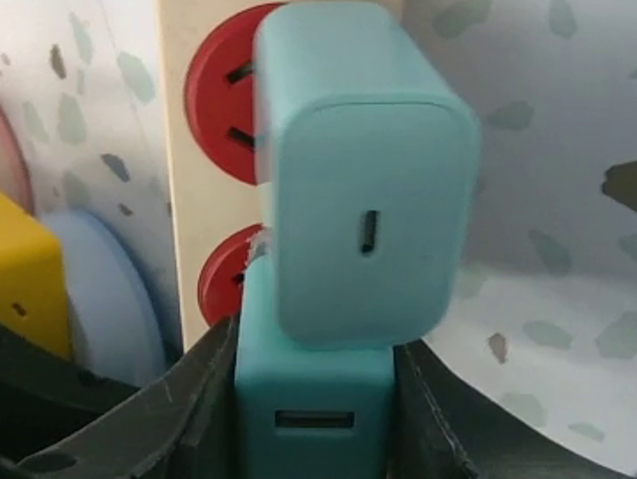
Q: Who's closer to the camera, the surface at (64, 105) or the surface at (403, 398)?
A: The surface at (403, 398)
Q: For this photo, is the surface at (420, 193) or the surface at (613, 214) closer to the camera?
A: The surface at (420, 193)
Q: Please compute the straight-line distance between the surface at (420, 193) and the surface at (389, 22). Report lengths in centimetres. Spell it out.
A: Three centimetres
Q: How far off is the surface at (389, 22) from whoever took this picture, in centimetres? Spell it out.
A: Eleven centimetres
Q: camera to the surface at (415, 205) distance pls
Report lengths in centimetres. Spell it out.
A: Nine centimetres
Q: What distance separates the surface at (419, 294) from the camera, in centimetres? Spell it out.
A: Ten centimetres
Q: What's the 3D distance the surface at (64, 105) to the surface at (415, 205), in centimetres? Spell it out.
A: Twenty-one centimetres
